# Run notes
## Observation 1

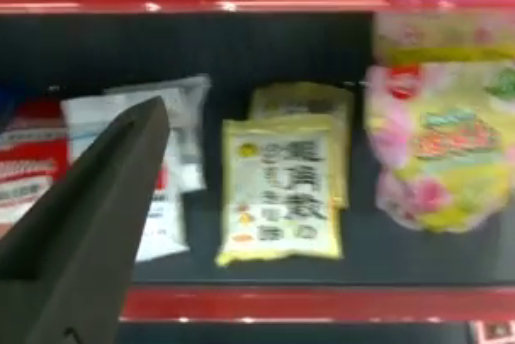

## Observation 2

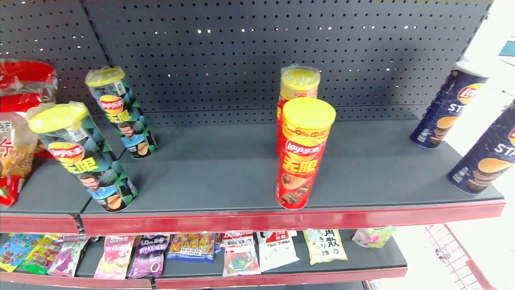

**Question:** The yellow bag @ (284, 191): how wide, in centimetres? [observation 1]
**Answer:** 12.1 centimetres

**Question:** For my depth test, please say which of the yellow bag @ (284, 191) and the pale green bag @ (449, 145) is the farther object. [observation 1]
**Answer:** the yellow bag

